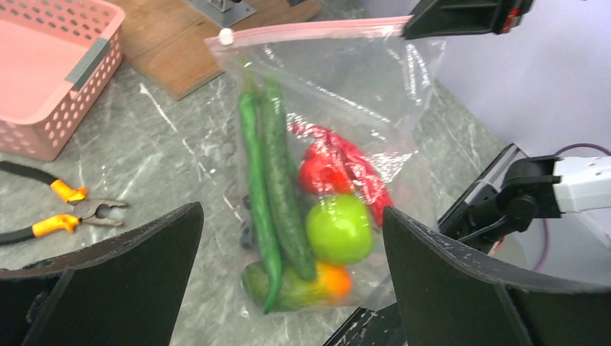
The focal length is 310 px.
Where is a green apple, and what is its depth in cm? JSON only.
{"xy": [338, 225], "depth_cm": 31.4}
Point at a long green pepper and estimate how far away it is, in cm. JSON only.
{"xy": [248, 101], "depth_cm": 32.8}
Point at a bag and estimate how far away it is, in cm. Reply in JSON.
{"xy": [333, 78], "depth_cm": 31.1}
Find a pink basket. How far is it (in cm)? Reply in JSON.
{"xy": [60, 52], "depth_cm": 43.0}
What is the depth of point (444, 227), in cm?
50.6
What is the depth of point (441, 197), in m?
0.542
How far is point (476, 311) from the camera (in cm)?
6.7
